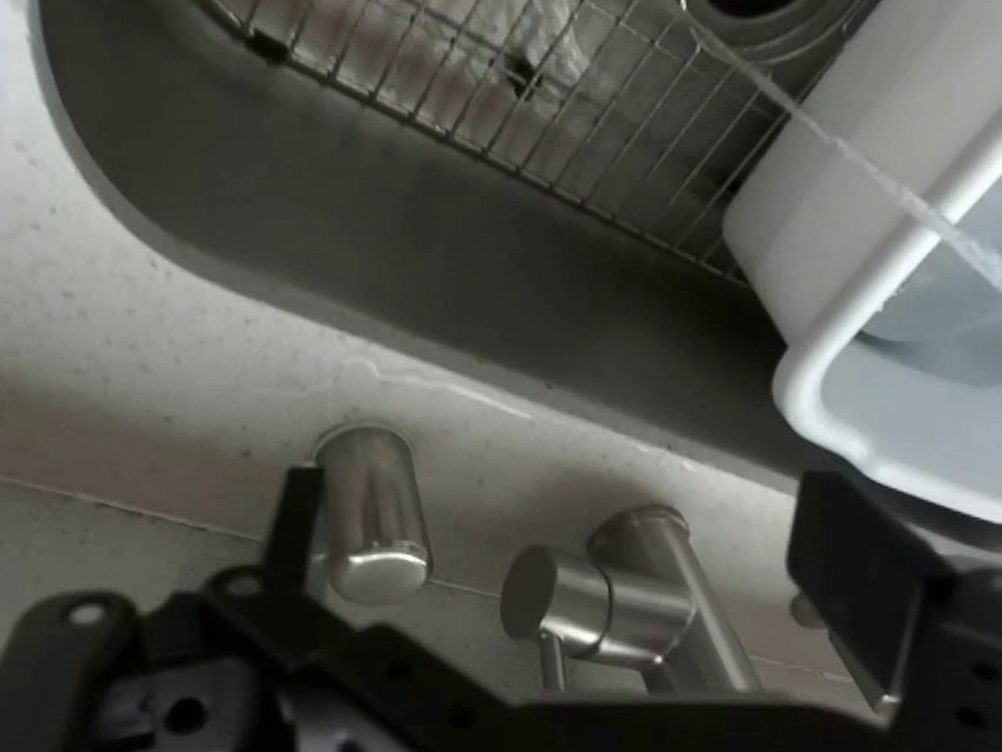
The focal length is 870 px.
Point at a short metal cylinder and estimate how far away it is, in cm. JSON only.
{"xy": [372, 505], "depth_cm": 34.7}
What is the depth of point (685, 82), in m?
0.536
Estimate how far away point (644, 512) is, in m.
0.443
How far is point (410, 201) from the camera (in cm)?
47.4
